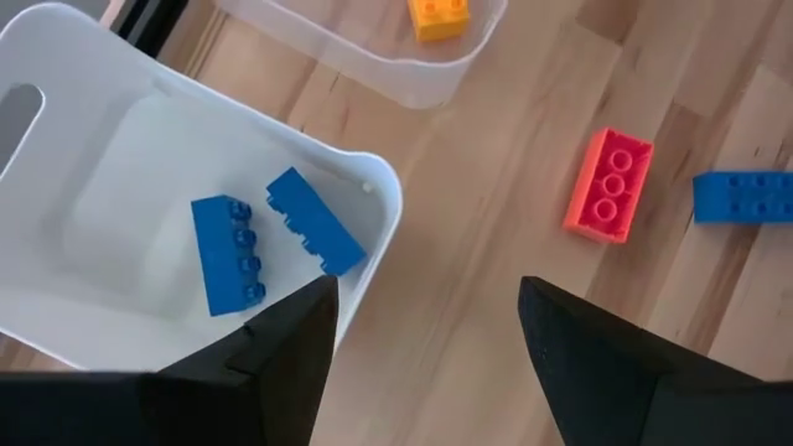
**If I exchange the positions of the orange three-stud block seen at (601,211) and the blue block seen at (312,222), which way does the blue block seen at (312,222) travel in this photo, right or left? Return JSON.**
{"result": "right"}

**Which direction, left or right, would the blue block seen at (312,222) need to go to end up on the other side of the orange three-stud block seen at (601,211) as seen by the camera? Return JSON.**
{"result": "right"}

